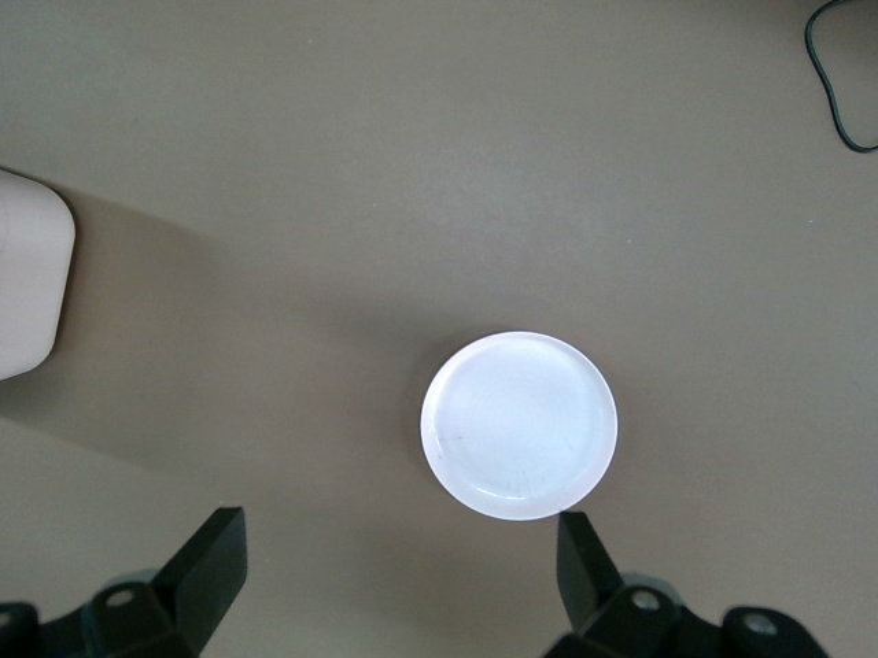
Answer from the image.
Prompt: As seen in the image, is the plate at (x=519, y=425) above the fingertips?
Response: yes

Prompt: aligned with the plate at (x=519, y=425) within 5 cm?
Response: no

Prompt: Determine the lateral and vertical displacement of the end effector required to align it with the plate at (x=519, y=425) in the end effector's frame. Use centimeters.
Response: right by 8.8; down by 7.1

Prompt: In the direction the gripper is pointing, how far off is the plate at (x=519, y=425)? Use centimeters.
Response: 34.1

